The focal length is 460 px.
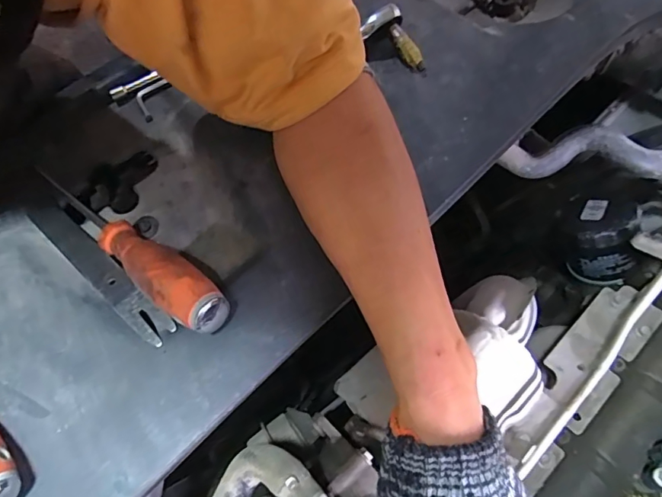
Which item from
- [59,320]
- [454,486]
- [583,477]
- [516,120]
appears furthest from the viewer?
[583,477]

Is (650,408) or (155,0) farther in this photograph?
(650,408)

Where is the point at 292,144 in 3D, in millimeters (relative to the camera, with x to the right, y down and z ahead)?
(-25, -67, 298)

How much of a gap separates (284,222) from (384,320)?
0.340 ft

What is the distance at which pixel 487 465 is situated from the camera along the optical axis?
228mm

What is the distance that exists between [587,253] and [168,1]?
1.475ft

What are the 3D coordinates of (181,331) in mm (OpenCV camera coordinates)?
(-93, 52, 291)

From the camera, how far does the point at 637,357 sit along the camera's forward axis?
0.415m

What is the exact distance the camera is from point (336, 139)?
275mm

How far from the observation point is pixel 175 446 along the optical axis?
0.267m

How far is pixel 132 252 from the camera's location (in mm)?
297

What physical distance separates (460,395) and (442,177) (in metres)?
0.159

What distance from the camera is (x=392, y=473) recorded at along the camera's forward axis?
23.7cm

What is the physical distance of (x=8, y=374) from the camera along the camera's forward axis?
286mm

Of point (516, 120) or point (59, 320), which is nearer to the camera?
point (59, 320)

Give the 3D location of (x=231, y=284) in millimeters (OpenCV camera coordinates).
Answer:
(-65, 24, 303)

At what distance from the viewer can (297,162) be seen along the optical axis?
0.948 feet

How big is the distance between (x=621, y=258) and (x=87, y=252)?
495 mm

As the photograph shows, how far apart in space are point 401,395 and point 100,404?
0.178 m

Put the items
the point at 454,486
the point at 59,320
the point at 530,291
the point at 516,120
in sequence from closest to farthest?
the point at 454,486 < the point at 59,320 < the point at 516,120 < the point at 530,291

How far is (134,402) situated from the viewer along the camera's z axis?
0.275 meters

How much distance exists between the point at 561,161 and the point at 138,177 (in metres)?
0.407

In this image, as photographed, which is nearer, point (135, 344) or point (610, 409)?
point (135, 344)
